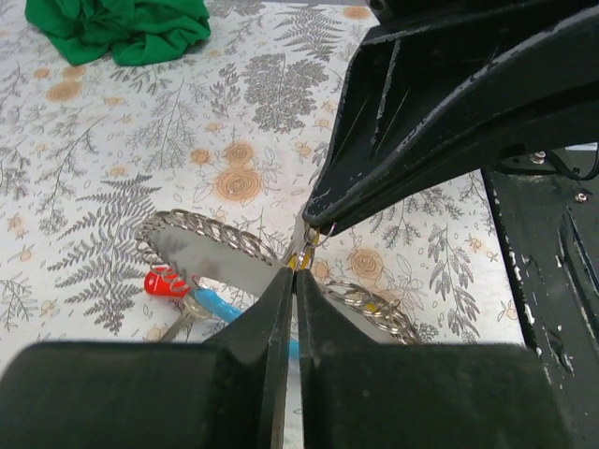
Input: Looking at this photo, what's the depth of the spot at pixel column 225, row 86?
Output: Somewhere near 43.0 centimeters.
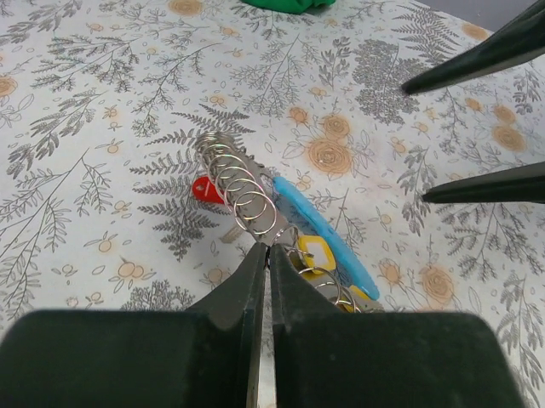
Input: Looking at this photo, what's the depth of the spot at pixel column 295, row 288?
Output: Somewhere near 9.4 centimeters.
